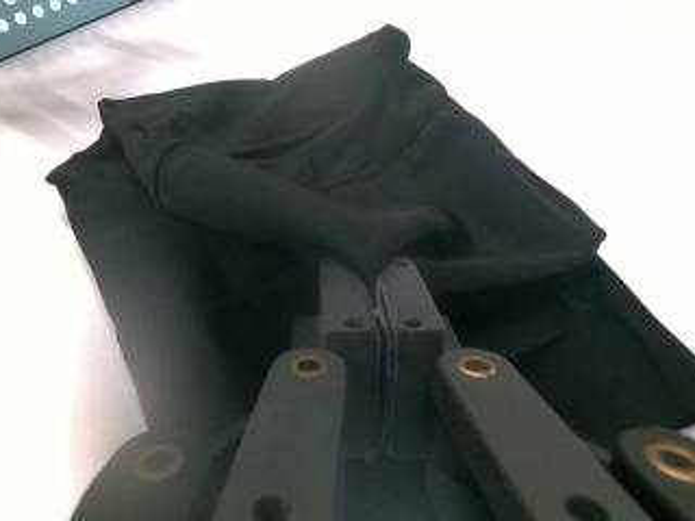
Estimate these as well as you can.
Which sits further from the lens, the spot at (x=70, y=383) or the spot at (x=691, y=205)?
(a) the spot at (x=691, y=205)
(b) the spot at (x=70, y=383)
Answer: (a)
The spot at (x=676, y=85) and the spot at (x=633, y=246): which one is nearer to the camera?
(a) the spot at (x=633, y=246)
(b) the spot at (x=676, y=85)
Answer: (a)
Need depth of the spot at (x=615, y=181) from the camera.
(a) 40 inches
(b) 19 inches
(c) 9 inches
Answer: (c)
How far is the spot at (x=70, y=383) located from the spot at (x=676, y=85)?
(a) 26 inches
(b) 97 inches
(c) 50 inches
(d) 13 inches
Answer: (d)
